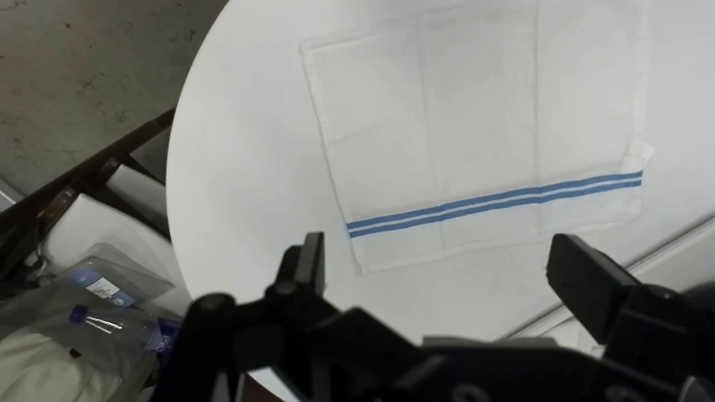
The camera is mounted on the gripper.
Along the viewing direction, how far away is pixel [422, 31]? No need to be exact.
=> About 0.48 m
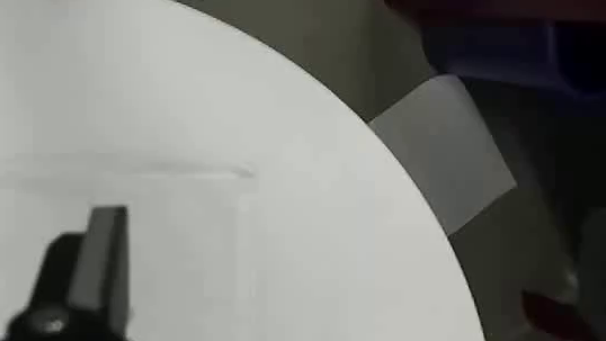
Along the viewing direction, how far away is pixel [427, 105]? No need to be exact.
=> About 1.47 m
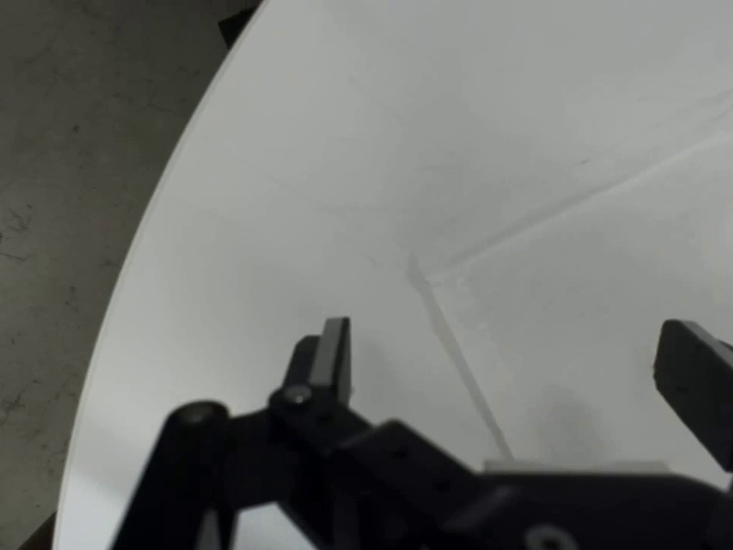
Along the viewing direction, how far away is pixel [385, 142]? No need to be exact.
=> About 0.19 m
